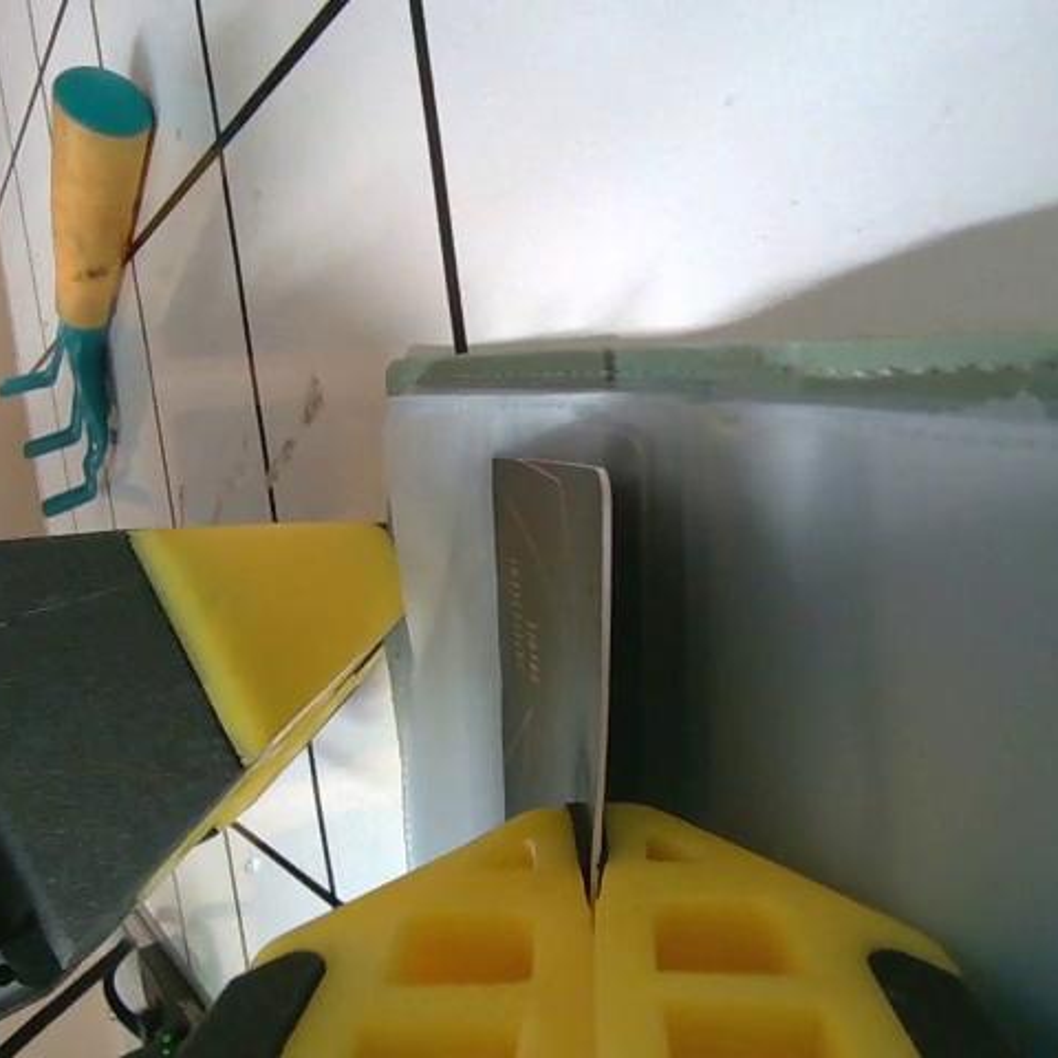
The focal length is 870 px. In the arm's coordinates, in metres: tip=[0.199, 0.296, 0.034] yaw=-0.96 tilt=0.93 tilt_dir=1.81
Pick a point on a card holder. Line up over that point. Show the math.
Card holder: at (862, 369)
Spot straight below the gripper: (684, 819)
Offset right in the image ≈ 0.018 m
Offset up in the image ≈ 0.051 m
Image right, in the arm's axes = (cos(yaw), sin(yaw)) = (cos(-0.96), sin(-0.96)) = (0.574, -0.819)
Image up, in the arm's axes = (-sin(yaw), cos(yaw)) = (0.819, 0.574)
Move = offset right · image right + offset up · image up = 0.018 · (0.574, -0.819) + 0.051 · (0.819, 0.574) = (0.052, 0.015) m
New position = tip + move = (0.199, 0.296) + (0.052, 0.015) = (0.251, 0.311) m
Distance to move = √(0.052² + 0.015²) = 0.054 m
Already lined up (within 0.02 m)? 0.054 ≥ 0.02, so no
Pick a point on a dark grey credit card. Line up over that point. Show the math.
Dark grey credit card: at (554, 640)
Spot straight below the gripper: (684, 819)
Offset right in the image ≈ -0.013 m
Offset up in the image ≈ 0.021 m
Image right, in the arm's axes = (cos(yaw), sin(yaw)) = (cos(-0.96), sin(-0.96)) = (0.574, -0.819)
Image up, in the arm's axes = (-sin(yaw), cos(yaw)) = (0.819, 0.574)
Move = offset right · image right + offset up · image up = -0.013 · (0.574, -0.819) + 0.021 · (0.819, 0.574) = (0.010, 0.023) m
New position = tip + move = (0.199, 0.296) + (0.010, 0.023) = (0.209, 0.319) m
Distance to move = √(0.010² + 0.023²) = 0.025 m
Already lined up (within 0.02 m)? 0.025 ≥ 0.02, so no
